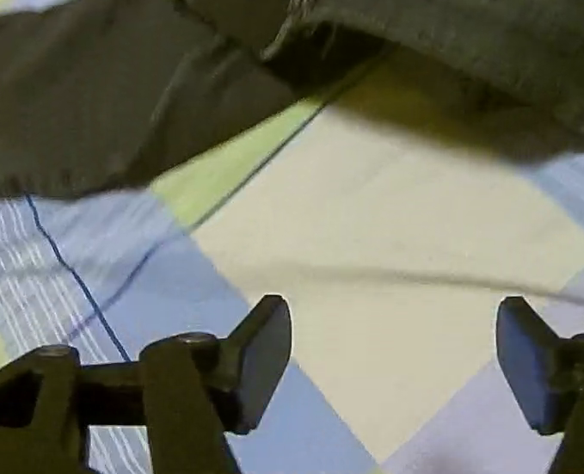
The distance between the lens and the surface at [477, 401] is 10.5 inches.
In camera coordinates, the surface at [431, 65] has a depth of 13.3 inches.
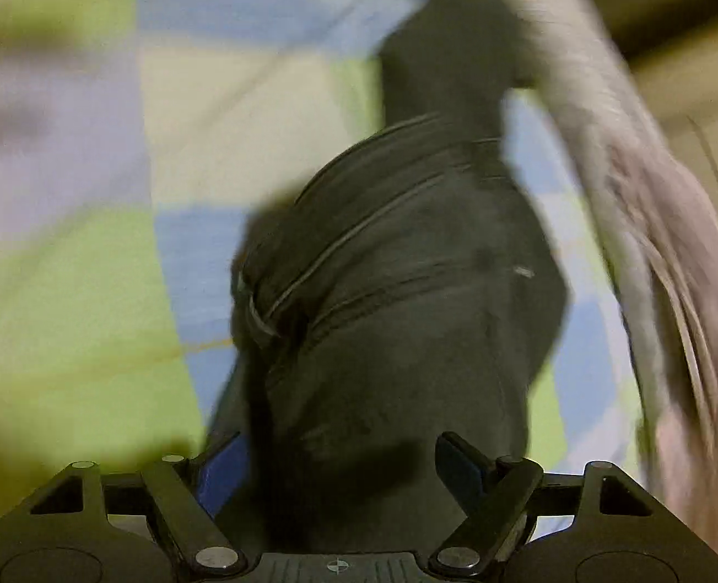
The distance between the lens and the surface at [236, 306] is 5.8 inches.
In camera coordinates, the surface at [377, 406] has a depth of 4.9 inches.
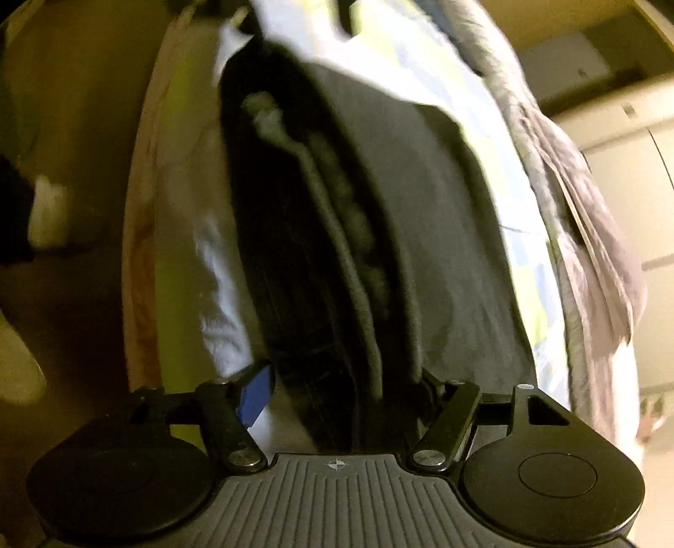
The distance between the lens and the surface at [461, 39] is 25.0 inches.
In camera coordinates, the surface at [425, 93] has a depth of 14.8 inches.
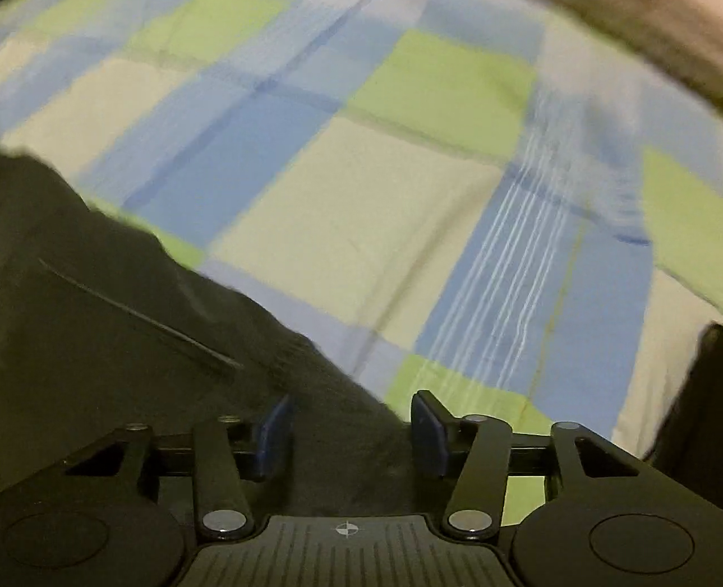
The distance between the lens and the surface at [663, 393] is 8.2 inches.
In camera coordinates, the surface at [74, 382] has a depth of 6.2 inches.
